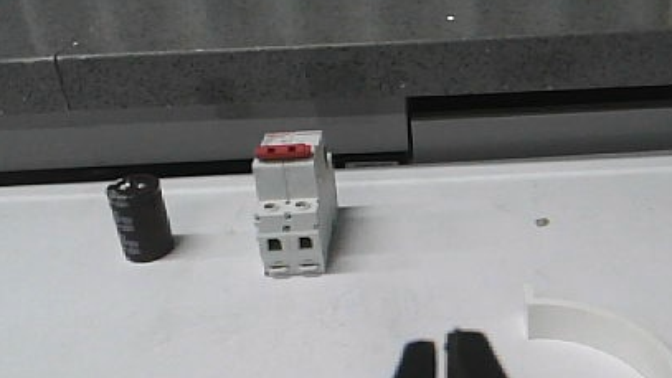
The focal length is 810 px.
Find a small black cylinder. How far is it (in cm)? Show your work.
Position in the image: (134, 197)
Opposite edges: (129, 175), (153, 260)
Apparent size = sqrt((153 - 129)^2 + (260 - 175)^2) = 88 px
Actual size: about 5.3 cm
Depth = focal length * actual size / apparent size = 810 * 5.3 / 88 = 48.8 cm
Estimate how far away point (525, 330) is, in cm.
41.3
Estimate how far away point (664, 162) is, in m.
0.568
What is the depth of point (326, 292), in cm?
45.5
